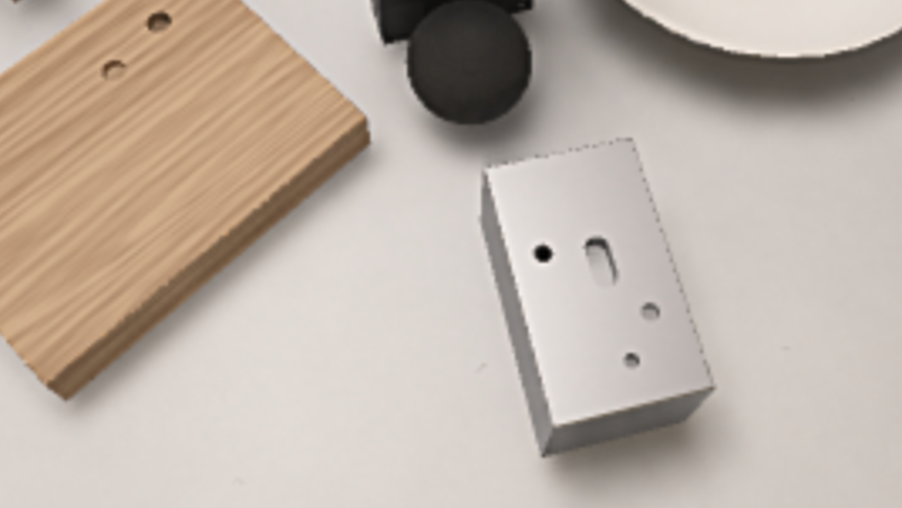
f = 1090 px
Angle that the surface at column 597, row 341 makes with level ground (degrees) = 0
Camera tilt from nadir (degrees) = 20
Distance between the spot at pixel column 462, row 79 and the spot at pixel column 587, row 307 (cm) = 8
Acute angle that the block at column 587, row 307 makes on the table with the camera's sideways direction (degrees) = 77
